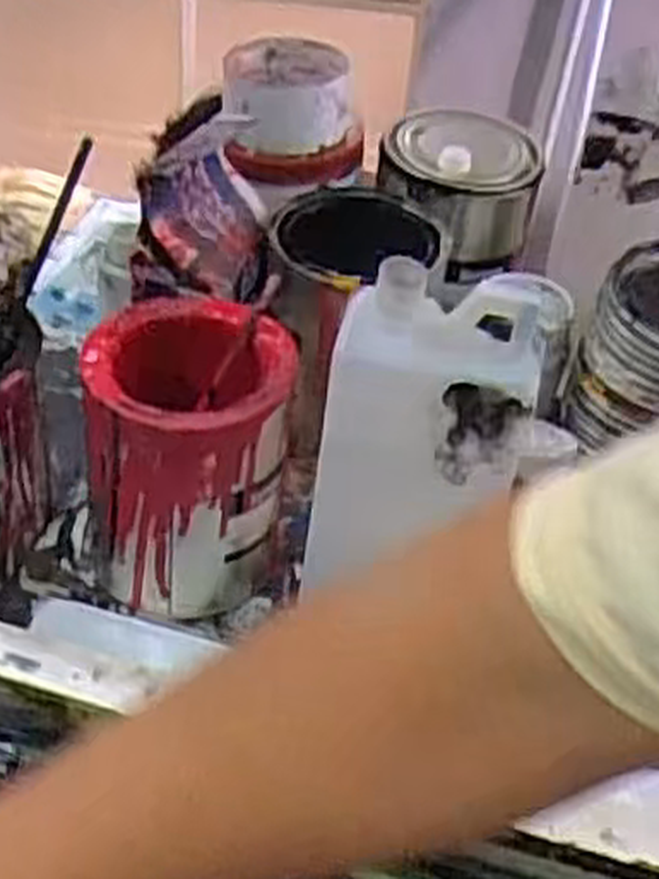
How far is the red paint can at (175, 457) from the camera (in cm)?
64.4
